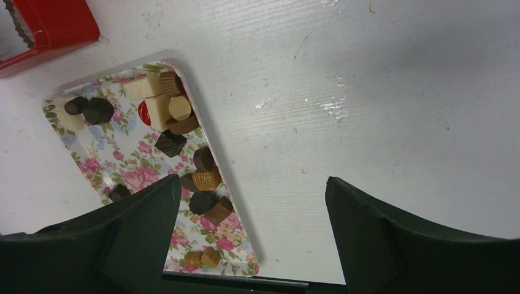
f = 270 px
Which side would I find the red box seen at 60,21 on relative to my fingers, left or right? left
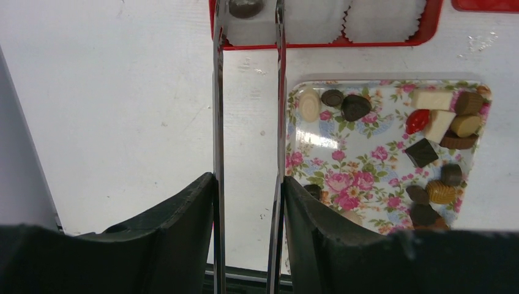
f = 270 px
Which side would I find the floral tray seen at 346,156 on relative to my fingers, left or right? right
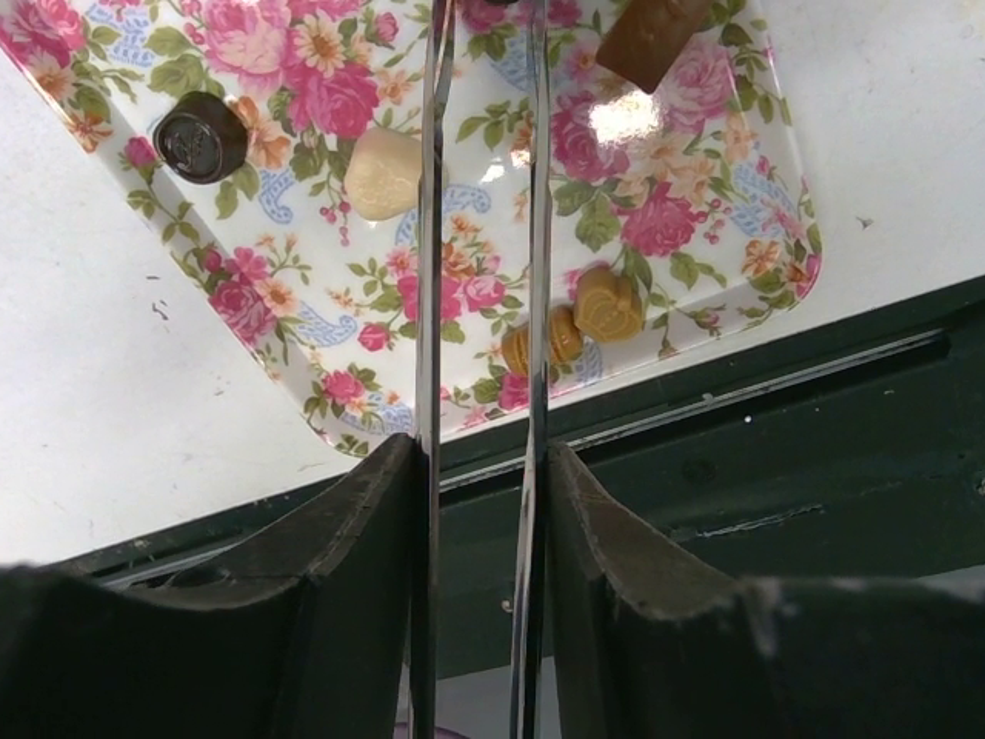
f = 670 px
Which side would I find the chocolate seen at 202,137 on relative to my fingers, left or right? left
